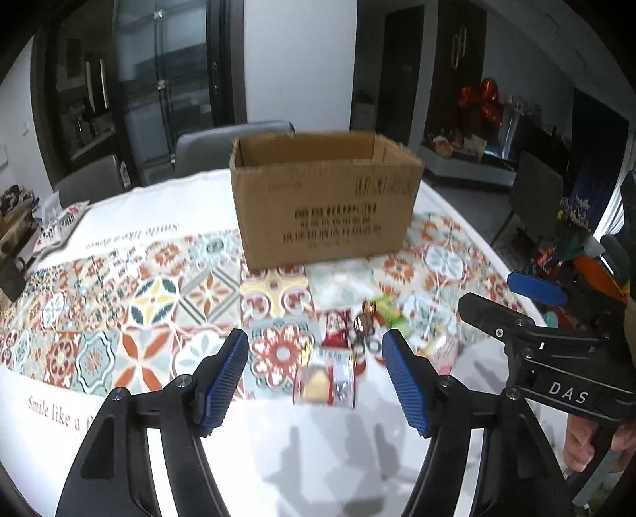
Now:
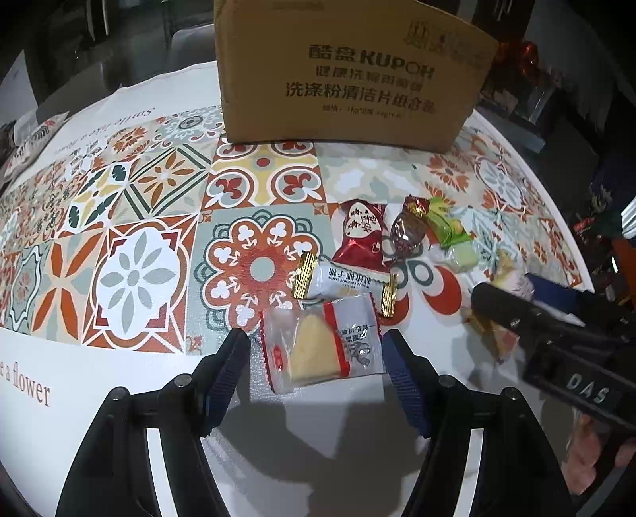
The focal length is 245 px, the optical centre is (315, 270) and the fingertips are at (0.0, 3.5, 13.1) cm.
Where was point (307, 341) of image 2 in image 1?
[315, 381]
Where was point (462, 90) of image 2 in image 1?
[399, 210]
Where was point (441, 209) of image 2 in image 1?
[387, 303]
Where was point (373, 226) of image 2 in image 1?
[341, 326]
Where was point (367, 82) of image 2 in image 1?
[333, 225]
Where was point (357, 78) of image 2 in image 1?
[327, 225]
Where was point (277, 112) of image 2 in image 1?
[279, 251]
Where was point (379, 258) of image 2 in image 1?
[345, 343]
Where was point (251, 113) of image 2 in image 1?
[263, 253]
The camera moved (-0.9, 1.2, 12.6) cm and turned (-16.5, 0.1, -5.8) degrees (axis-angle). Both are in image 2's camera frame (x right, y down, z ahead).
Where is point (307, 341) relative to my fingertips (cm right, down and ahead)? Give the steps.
Match in image 1: (315, 381)
Lens distortion: too large to triangulate
Depth ~ 11.6 cm
Right of the camera ~ -0.3 cm
Down from the camera ~ 3.5 cm
Offset = (right, down, depth) - fingertips = (-0.3, 3.5, 11.6) - (0.0, 3.5, 13.1) = (-0.3, 0.0, -1.5) cm
Between the fingers? yes
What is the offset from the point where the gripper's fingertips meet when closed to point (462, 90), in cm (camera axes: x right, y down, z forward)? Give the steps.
Match in image 1: (399, 210)
Lens distortion: too large to triangulate
Depth ~ 14.5 cm
Right of the camera ~ 13.3 cm
Down from the camera ~ -16.2 cm
Offset = (right, down, depth) - fingertips = (13.3, -16.2, 14.5) - (0.0, 3.5, 13.1) = (13.3, -19.7, 1.4) cm
Between the fingers? no
